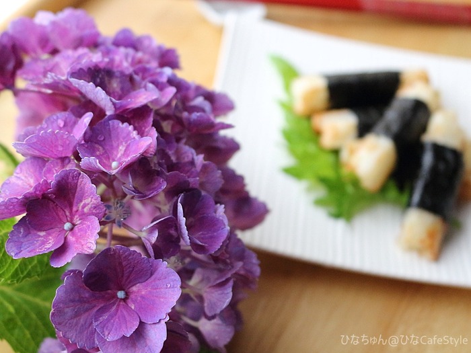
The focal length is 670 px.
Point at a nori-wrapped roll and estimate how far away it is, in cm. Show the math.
Location: (434, 185)
Edge pixels: (420, 253), (450, 111)
Apparent size = sqrt((450 - 420)^2 + (253 - 111)^2) = 145 px
Actual size: about 6.2 cm
Depth = focal length * actual size / apparent size = 670 * 6.2 / 145 = 28.6 cm
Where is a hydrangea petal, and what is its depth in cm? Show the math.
Location: (77, 310)
Edge pixels: (76, 271), (79, 346)
Apparent size = sqrt((79 - 76)^2 + (346 - 271)^2) = 75 px
Actual size: about 1.9 cm
Depth = focal length * actual size / apparent size = 670 * 1.9 / 75 = 17.0 cm
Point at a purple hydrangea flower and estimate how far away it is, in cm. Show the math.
Location: (116, 302)
Edge pixels: (52, 319), (178, 288)
Apparent size = sqrt((178 - 52)^2 + (319 - 288)^2) = 130 px
Actual size: about 3.2 cm
Depth = focal length * actual size / apparent size = 670 * 3.2 / 130 = 16.5 cm
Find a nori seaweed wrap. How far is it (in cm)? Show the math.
Location: (437, 179)
Edge pixels: (431, 212), (445, 146)
Apparent size = sqrt((445 - 431)^2 + (212 - 146)^2) = 67 px
Actual size: about 2.9 cm
Depth = focal length * actual size / apparent size = 670 * 2.9 / 67 = 29.0 cm
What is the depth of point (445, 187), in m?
0.288
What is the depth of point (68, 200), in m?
0.170
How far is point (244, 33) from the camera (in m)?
0.347
